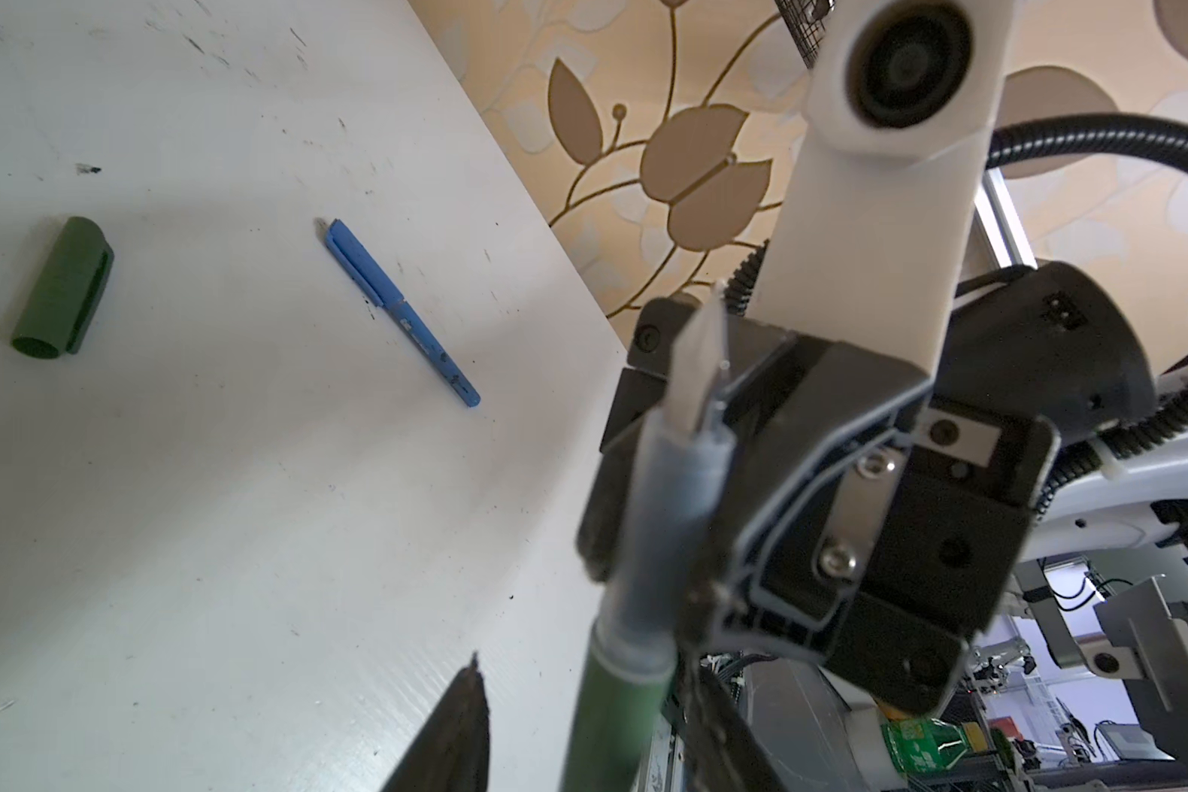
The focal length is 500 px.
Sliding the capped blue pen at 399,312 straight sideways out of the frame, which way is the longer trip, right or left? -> right
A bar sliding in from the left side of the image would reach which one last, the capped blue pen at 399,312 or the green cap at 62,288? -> the capped blue pen
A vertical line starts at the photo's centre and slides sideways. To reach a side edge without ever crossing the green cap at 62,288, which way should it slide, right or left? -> right
